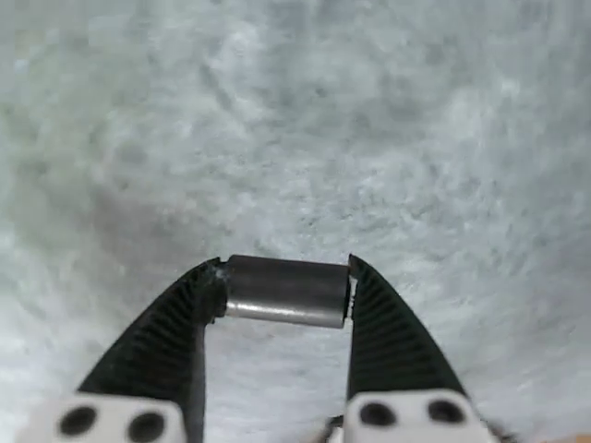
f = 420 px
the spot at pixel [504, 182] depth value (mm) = 161
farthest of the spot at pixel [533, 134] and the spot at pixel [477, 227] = spot at pixel [477, 227]
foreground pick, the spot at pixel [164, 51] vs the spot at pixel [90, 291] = spot at pixel [164, 51]
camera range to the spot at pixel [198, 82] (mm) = 134
